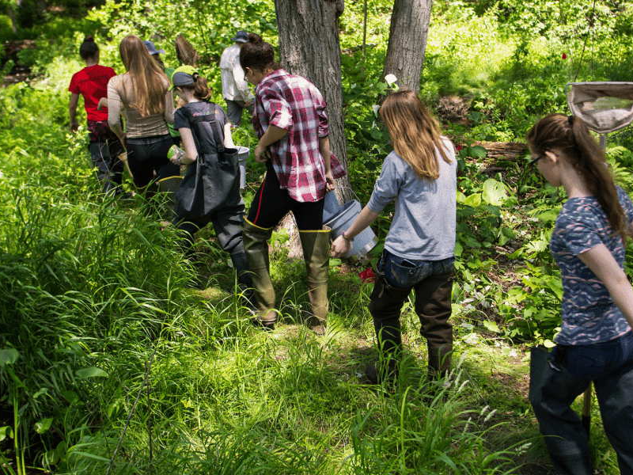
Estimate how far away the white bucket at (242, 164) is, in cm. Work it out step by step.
Edge pixels: (239, 145), (244, 188)
True size ≈ 32.2 cm
Apparent size = √((244 − 239)² + (188 − 145)²) = 43 px
Focal length ≈ 550 px
Distance = focal length × true size / apparent size = 550 × 32.2 / 43 = 411.9 cm
